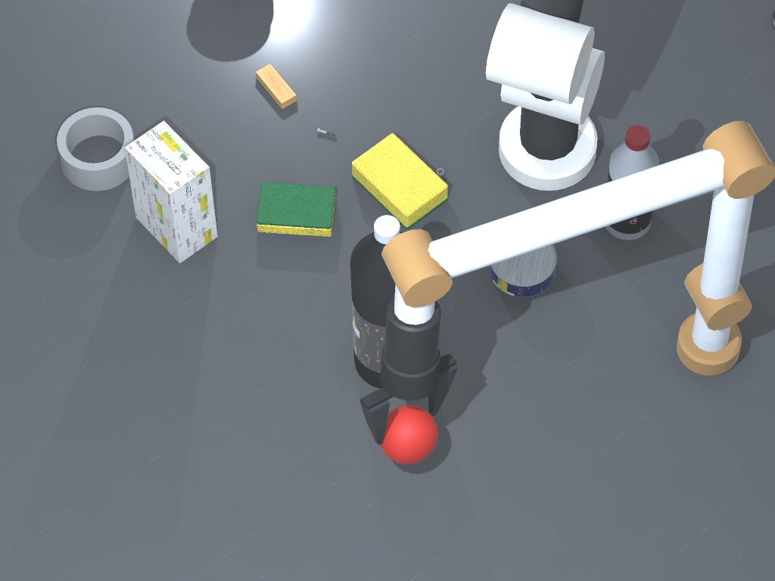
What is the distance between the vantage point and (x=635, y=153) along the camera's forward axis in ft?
11.072

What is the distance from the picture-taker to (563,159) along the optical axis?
353.7 centimetres

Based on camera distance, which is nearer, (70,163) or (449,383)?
(449,383)

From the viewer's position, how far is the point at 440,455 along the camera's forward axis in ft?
11.012

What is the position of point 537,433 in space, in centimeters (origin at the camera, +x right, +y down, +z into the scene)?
(18.5, 17.7, 337.0)

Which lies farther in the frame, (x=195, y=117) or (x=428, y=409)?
(x=195, y=117)

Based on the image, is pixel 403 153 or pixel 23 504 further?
pixel 403 153

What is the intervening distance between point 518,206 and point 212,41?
485 mm

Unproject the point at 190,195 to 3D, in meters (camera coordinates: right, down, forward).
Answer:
(-0.245, -0.118, 3.399)

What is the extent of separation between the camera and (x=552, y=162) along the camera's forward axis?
11.598 ft

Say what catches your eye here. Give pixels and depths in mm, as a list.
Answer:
- sponge (399, 181): 3522 mm

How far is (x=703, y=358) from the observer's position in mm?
3383

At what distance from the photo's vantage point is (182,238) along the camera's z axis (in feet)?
11.356

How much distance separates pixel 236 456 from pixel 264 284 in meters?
0.248

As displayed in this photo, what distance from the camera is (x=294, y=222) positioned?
350.3 centimetres

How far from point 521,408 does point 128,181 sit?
1.992ft

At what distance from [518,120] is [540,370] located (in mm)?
356

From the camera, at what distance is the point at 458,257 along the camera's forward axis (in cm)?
304.4
